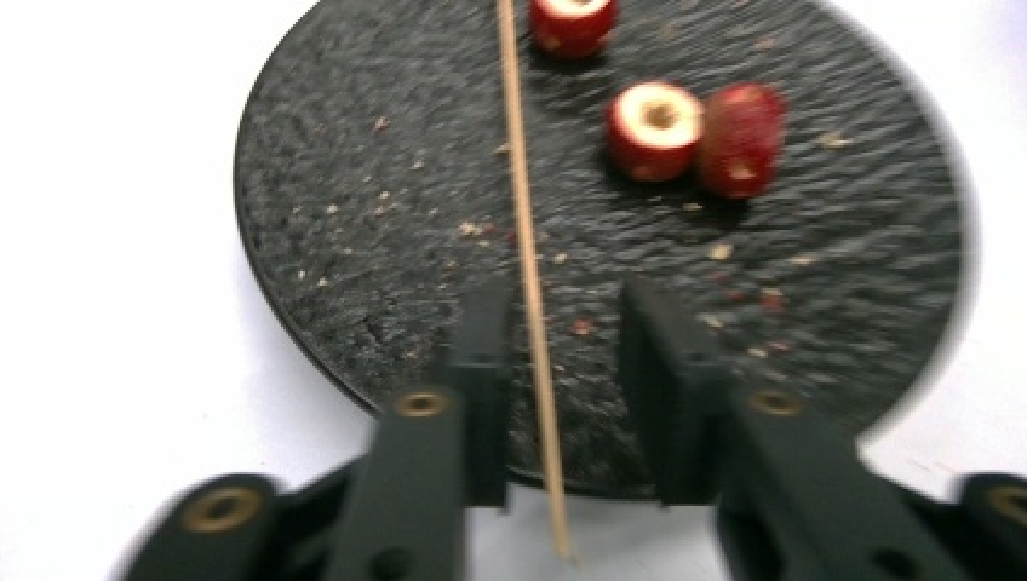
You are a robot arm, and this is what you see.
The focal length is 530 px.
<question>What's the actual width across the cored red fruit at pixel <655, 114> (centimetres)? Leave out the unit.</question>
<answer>2.7</answer>
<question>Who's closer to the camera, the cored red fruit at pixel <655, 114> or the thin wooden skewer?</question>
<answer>thin wooden skewer</answer>
